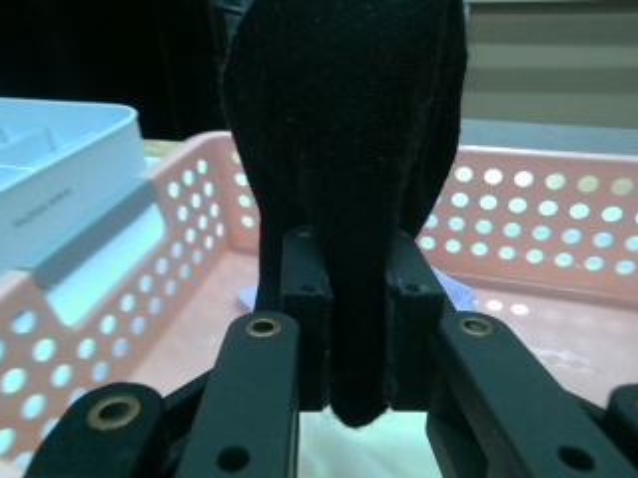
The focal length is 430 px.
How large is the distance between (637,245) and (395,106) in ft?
0.717

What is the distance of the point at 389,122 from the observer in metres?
0.075

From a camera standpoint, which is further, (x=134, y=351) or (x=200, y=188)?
(x=200, y=188)

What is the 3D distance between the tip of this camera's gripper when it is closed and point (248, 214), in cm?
18.8

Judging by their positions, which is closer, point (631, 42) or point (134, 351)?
point (134, 351)

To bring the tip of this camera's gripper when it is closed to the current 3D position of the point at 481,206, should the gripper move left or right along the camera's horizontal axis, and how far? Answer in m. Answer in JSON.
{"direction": "right", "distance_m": 0.084}

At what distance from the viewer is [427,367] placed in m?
0.078

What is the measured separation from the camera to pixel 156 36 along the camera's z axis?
1.332 metres

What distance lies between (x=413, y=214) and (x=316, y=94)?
0.146 feet

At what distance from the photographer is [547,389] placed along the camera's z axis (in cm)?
5.8

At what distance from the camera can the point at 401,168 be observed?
0.079m

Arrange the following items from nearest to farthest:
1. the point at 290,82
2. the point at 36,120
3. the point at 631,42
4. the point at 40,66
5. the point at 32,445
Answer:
the point at 290,82, the point at 32,445, the point at 36,120, the point at 631,42, the point at 40,66

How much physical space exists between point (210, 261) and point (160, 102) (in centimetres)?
132.1

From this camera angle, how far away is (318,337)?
77 mm

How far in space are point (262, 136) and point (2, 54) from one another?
1.519 metres

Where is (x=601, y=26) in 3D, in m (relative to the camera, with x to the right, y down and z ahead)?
(0.766, -0.577, 1.184)

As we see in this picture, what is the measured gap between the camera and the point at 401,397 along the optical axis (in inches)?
3.17

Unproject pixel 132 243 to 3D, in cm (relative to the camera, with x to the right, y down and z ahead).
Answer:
(-11.8, 0.3, 27.1)

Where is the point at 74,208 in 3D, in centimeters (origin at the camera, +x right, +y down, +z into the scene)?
(-16.3, -2.1, 28.5)

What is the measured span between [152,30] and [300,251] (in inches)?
58.35

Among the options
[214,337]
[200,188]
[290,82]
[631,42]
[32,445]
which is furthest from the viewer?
[631,42]

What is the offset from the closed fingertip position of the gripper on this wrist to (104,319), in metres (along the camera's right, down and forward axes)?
(-0.107, 0.031, 0.088)

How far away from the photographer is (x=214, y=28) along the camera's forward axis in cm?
135.8

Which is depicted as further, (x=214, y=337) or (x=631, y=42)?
(x=631, y=42)

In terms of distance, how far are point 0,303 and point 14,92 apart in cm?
144.0

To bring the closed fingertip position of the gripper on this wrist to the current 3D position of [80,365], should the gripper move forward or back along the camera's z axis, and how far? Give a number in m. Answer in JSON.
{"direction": "forward", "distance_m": 0.074}

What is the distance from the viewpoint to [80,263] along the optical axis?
0.186 metres
